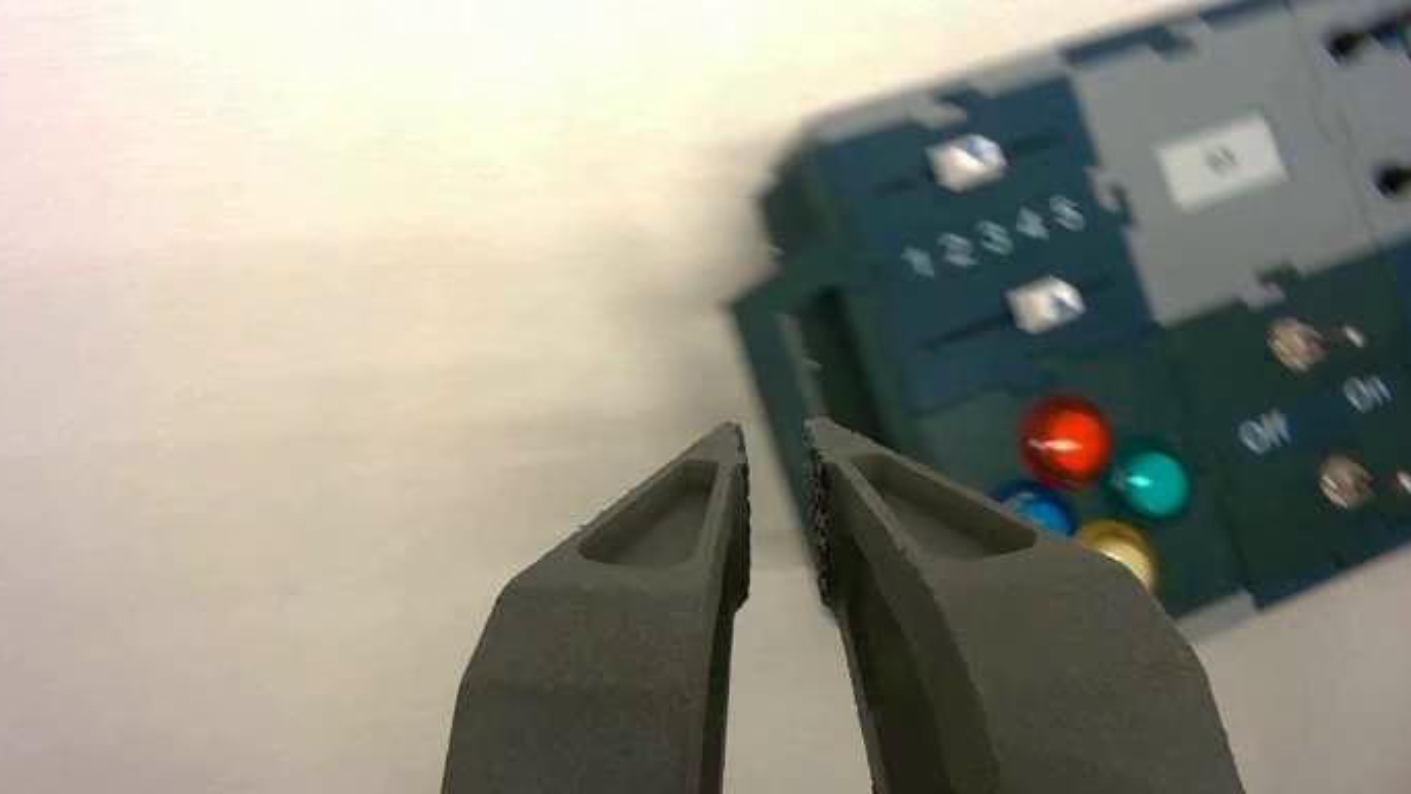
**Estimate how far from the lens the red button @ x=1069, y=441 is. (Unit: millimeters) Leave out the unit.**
308

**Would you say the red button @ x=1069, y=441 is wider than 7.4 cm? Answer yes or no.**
no

